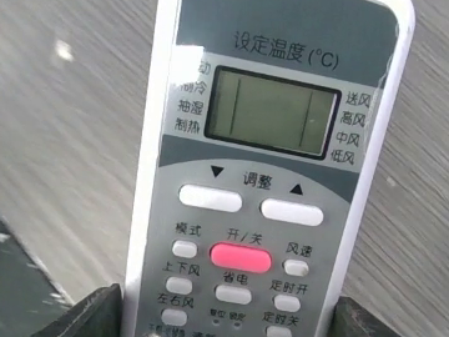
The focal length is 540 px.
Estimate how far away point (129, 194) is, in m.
0.30
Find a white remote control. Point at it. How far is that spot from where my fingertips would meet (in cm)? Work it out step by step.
Where the fingertips would meet: at (224, 304), depth ≈ 14.9 cm
White remote control: at (284, 28), depth ≈ 10.8 cm
Forward = object depth − fingertip depth = 10.8 − 14.9 = -4.1 cm
Right of the fingertips ≈ 1.3 cm
Down from the fingertips ≈ -6.0 cm
Distance = √(forward² + right² + down²) = √((-4.1)² + 1.3² + (-6.0)²) = 7.4 cm
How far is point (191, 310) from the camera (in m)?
0.13
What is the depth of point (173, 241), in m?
0.13
